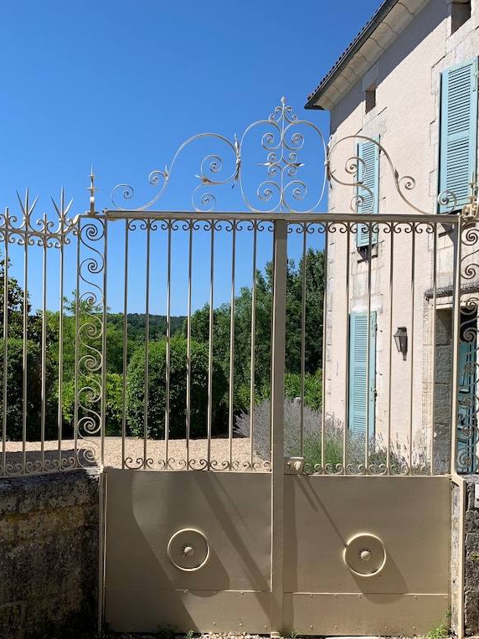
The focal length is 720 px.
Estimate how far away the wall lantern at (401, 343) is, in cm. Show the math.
Edge pixels: (400, 326), (403, 360)
Physical size ≈ 35.7 cm
Size in the image = √((403 − 400)² + (360 − 326)²) = 34 px
Depth = focal length × physical size / size in the image = 720 × 35.7 / 34 = 756.0 cm
